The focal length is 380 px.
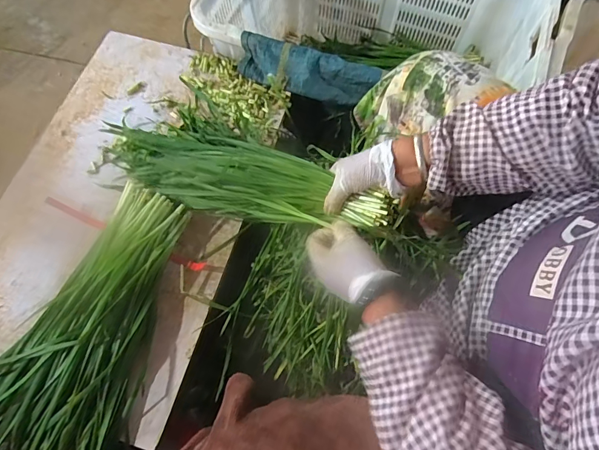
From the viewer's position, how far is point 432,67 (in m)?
0.541

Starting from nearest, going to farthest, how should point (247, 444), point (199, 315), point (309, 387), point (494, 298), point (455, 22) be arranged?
point (247, 444) < point (494, 298) < point (199, 315) < point (309, 387) < point (455, 22)

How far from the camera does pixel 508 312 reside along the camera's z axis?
0.362 m

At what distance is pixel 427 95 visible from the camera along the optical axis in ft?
1.769

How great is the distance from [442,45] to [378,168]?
0.804 metres

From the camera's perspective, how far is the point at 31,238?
0.624 m

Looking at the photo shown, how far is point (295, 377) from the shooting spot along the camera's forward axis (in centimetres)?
65.7

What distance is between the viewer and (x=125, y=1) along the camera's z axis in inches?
48.74

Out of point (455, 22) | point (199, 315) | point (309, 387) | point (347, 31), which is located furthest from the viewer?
point (347, 31)

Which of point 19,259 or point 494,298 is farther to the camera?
point 19,259

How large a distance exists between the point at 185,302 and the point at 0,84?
3.422ft

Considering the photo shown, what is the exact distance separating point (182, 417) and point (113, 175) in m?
0.450

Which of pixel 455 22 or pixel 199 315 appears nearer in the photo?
pixel 199 315

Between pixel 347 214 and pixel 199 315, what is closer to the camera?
pixel 347 214

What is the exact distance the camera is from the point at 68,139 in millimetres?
688

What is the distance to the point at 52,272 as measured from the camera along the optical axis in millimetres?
607

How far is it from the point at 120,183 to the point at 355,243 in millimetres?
429

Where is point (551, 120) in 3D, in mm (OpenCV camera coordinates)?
(251, -104, 376)

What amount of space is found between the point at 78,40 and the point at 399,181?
1196mm

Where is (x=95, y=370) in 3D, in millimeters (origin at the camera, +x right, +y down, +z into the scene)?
(-275, 196, 509)

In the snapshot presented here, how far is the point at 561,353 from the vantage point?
250mm

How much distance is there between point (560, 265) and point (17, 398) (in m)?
0.671

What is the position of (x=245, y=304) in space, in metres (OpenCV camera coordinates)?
(-0.089, 0.131, 0.621)
